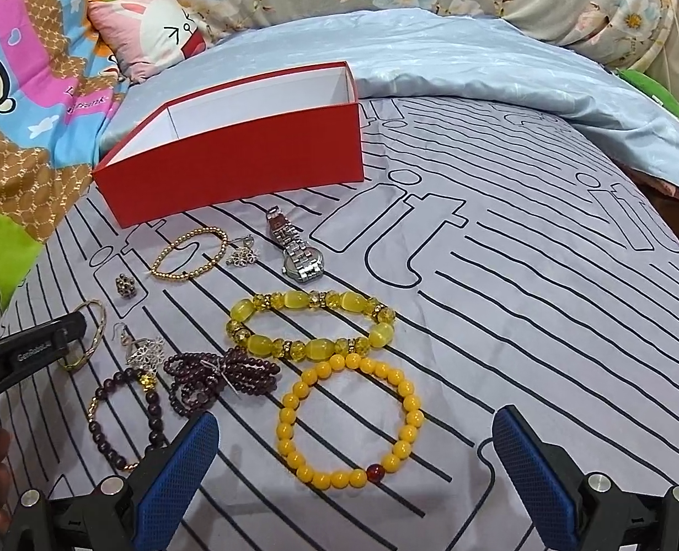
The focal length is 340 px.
Out of the surface at x=588, y=203 and the surface at x=272, y=91, closest to the camera is the surface at x=588, y=203.
The estimated depth of the surface at x=457, y=163 from the camera is 269 mm.
The surface at x=74, y=358 appears at a camera distance of 180 mm.
Looking through the camera, the surface at x=340, y=81 is about 354 mm away.
The surface at x=431, y=494 is at a depth of 112 mm.
The depth of the surface at x=584, y=187 is 237 mm.
As the crow flies, the surface at x=588, y=203 to the surface at x=584, y=187 is 27 mm.
